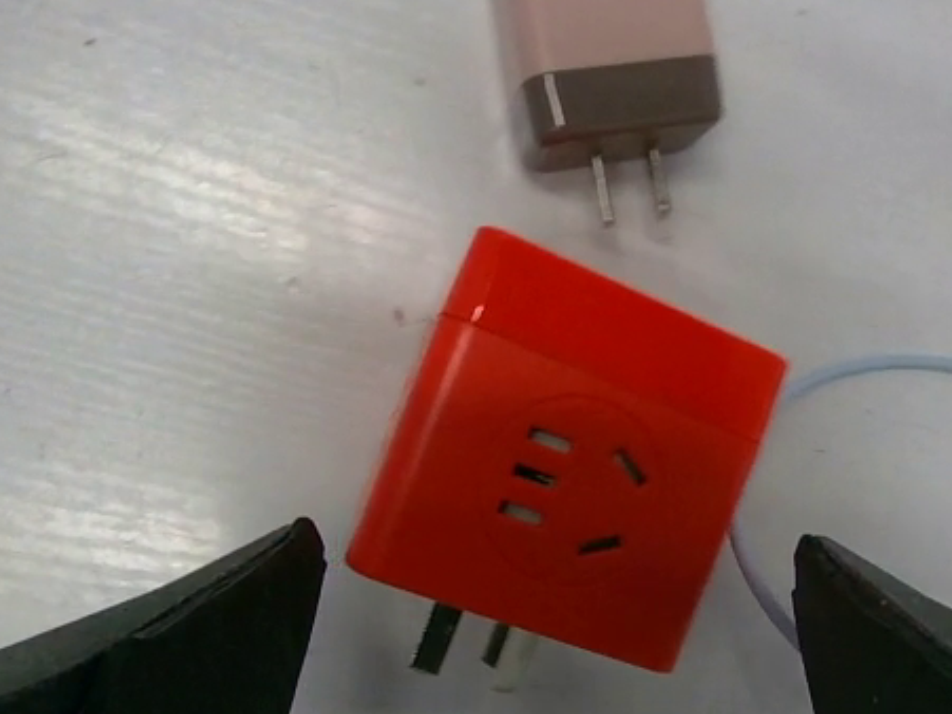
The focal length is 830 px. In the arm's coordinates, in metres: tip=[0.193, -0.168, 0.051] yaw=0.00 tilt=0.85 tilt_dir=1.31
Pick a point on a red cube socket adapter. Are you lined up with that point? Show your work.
Red cube socket adapter: at (592, 425)
Where the gripper would land if it went straight down: (555, 549)
Gap right in the image ≈ 0.002 m
Gap up in the image ≈ 0.023 m
Image right, in the arm's axes = (cos(yaw), sin(yaw)) = (cos(0.00), sin(0.00)) = (1.000, 0.000)
Image up, in the arm's axes = (-sin(yaw), cos(yaw)) = (0.000, 1.000)
Move = gap right * image right + gap up * image up = 0.002 * (1.000, 0.000) + 0.023 * (0.000, 1.000) = (0.002, 0.023) m
Target = tip + move = (0.193, -0.168) + (0.002, 0.023) = (0.195, -0.145) m
Length of the move = sqrt(0.002^2 + 0.023^2) = 0.023 m
Lined up (within 0.02 m)? 0.023 >= 0.02, so no
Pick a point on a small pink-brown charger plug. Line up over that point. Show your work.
Small pink-brown charger plug: at (608, 45)
Where the gripper would land if it went straight down: (555, 549)
Gap right in the image ≈ 0.013 m
Gap up in the image ≈ 0.096 m
Image right, in the arm's axes = (cos(yaw), sin(yaw)) = (cos(0.00), sin(0.00)) = (1.000, 0.000)
Image up, in the arm's axes = (-sin(yaw), cos(yaw)) = (0.000, 1.000)
Move = gap right * image right + gap up * image up = 0.013 * (1.000, 0.000) + 0.096 * (0.000, 1.000) = (0.013, 0.096) m
Target = tip + move = (0.193, -0.168) + (0.013, 0.096) = (0.206, -0.072) m
Length of the move = sqrt(0.013^2 + 0.096^2) = 0.097 m
Lined up to begin with (within 0.02 m)? 0.097 >= 0.02, so no
